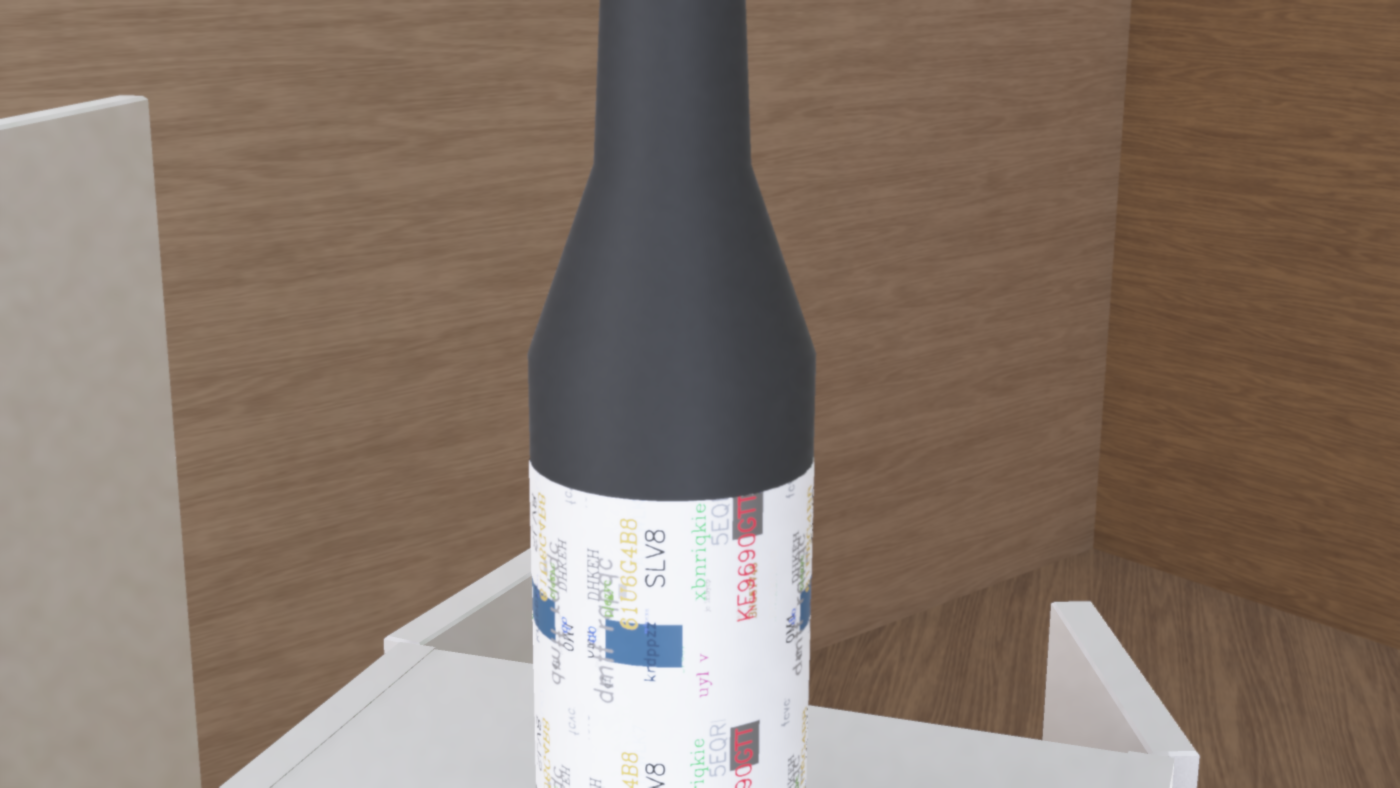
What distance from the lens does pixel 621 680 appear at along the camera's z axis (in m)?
0.358

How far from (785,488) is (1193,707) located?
3372 mm

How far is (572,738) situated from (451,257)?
8.671ft

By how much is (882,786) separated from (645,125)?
21.4 cm

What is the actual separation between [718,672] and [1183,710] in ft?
10.989

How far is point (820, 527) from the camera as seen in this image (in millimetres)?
3714

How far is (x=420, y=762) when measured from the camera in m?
0.486

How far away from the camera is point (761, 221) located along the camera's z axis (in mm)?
354

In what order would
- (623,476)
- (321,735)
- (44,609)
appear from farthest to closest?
(44,609)
(321,735)
(623,476)

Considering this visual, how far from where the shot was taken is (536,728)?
385 millimetres

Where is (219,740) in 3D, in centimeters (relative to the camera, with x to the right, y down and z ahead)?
(-77.8, 56.1, 286.5)

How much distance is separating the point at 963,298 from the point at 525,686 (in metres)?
3.404

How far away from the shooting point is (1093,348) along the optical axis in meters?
4.221

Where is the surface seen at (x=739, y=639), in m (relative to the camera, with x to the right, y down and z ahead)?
(0.008, 0.050, 0.358)

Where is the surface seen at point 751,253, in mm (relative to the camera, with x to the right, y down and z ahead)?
(10, -28, 349)

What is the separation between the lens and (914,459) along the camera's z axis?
12.696 ft

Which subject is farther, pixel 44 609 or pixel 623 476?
pixel 44 609

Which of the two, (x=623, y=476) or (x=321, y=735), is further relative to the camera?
(x=321, y=735)

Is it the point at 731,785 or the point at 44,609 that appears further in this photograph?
the point at 44,609

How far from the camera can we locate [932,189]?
3724mm

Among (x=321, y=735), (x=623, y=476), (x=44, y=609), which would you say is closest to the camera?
(x=623, y=476)

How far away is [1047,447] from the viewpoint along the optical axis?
4182 millimetres

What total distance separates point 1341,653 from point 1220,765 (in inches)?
25.70
